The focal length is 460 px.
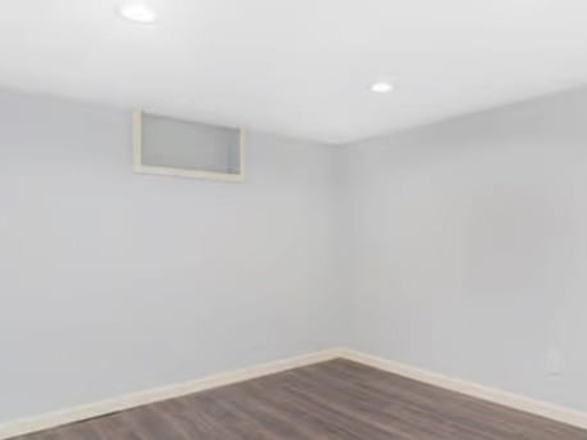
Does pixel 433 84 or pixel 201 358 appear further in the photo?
pixel 201 358

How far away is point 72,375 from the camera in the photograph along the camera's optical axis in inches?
126

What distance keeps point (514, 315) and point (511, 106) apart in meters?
1.49

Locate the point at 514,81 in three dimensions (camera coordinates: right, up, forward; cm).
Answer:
(136, 85, 273)

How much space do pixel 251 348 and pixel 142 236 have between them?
4.38ft

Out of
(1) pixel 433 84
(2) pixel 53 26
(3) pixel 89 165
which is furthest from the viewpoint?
(3) pixel 89 165

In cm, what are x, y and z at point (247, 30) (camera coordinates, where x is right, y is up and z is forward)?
(-21, 87, 216)

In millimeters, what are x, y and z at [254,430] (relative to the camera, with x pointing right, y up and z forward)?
(-240, -1317, 2932)

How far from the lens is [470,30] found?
2068 millimetres

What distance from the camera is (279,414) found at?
10.4 feet

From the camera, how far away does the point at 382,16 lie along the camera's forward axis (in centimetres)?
198

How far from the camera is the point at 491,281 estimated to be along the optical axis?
327cm

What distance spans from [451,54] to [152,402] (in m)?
3.07

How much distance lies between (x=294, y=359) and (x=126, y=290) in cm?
164

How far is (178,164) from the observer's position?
3779 millimetres

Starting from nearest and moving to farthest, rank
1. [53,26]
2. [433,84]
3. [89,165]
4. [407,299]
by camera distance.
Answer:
[53,26] < [433,84] < [89,165] < [407,299]

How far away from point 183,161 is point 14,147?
113cm

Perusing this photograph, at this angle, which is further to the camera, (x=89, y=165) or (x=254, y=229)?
(x=254, y=229)

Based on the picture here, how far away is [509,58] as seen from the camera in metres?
2.38

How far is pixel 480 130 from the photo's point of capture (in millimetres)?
3371

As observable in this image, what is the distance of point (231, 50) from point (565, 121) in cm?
215

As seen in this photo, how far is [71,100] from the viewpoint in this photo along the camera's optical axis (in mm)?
3271

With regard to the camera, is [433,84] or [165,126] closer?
[433,84]
